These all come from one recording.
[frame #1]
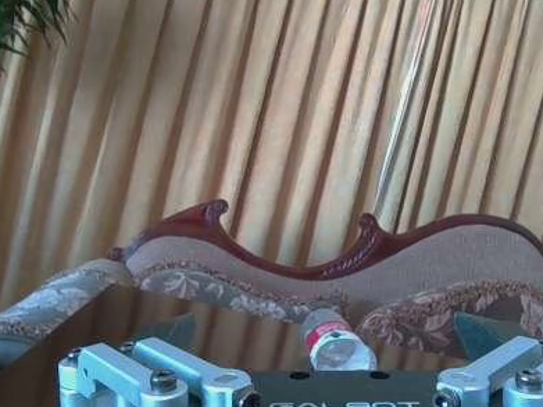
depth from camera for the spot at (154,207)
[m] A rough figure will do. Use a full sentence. Along the camera's viewing axis, the spot at (154,207) is 2.6 m out.
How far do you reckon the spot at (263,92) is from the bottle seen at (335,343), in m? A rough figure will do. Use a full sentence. Taking depth into account, the spot at (263,92) and the bottle seen at (335,343) are 2.0 m apart.
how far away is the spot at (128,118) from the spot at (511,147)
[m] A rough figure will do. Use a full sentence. The real-world distance between the spot at (511,147) and the spot at (128,118) is approximately 1.9 m.
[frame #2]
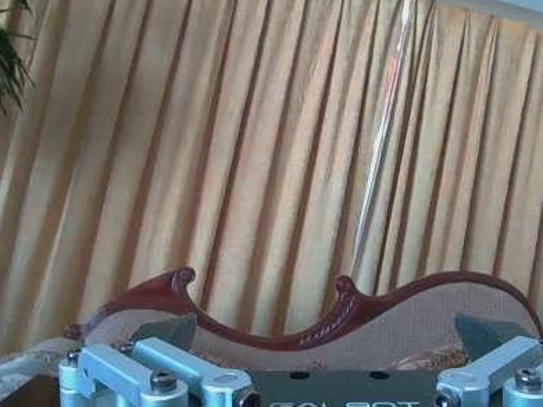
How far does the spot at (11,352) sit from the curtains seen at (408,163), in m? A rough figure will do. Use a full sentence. The real-world distance between the curtains seen at (408,163) and the spot at (11,352) is approximately 1.9 m.
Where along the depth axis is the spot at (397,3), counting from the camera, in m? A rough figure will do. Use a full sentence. From the lens, the spot at (397,3) is about 2.6 m away.
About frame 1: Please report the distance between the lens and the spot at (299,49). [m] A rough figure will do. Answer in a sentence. The camera's distance to the spot at (299,49) comes out to 2.5 m.
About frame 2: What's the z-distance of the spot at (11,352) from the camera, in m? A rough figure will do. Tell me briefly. The spot at (11,352) is at a depth of 2.3 m.
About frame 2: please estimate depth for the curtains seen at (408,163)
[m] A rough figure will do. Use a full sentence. Looking through the camera, the curtains seen at (408,163) are about 2.6 m away.
